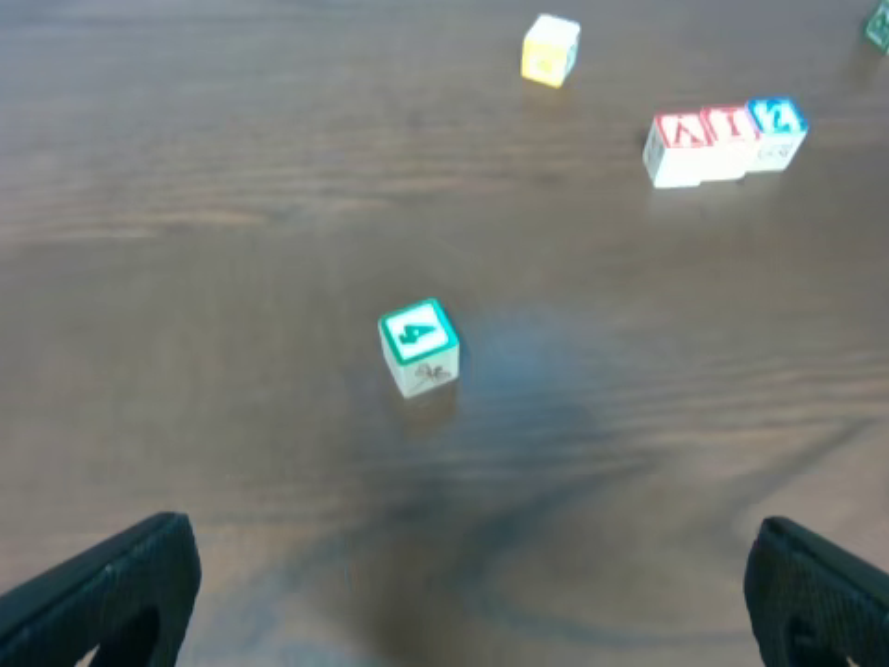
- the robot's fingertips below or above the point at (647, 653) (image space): above
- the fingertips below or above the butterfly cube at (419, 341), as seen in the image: below
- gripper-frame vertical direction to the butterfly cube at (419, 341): down
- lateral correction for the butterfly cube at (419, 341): left
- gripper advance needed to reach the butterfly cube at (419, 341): 17.2cm
